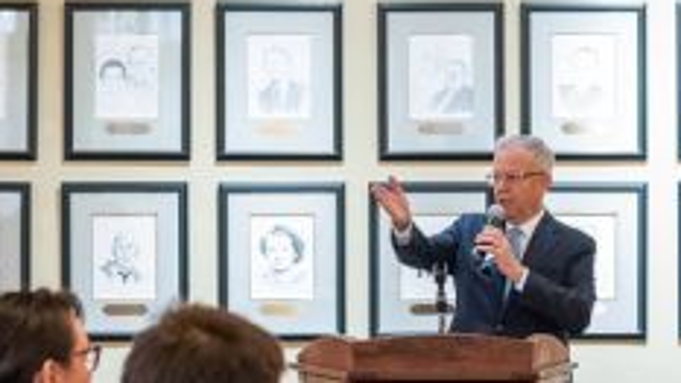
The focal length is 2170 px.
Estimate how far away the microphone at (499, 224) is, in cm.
686.1
